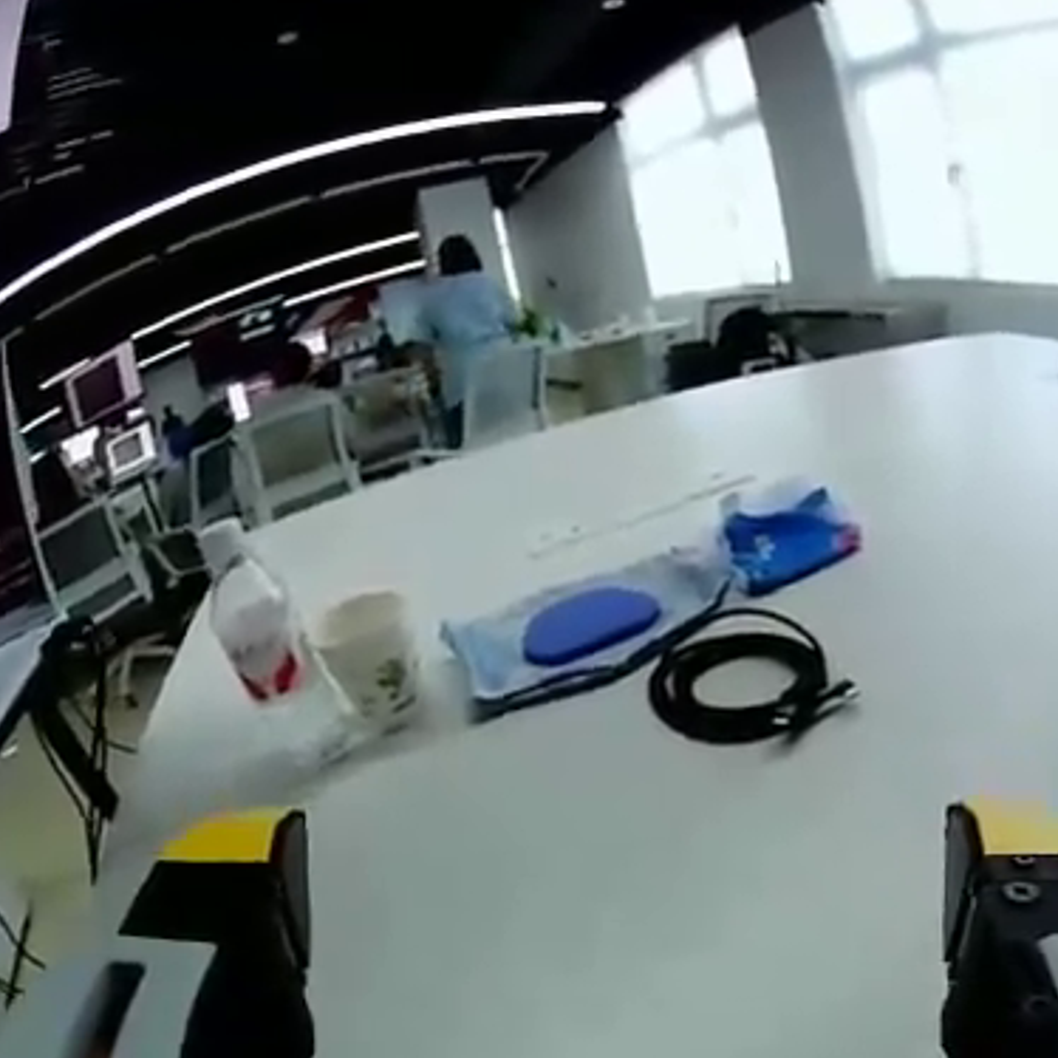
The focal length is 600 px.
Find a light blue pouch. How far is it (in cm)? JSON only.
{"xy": [691, 575], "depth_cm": 48.1}
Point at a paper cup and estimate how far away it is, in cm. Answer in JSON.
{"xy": [363, 632], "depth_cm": 36.4}
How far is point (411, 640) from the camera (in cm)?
40.3
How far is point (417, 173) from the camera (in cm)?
438.4
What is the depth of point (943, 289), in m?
2.29
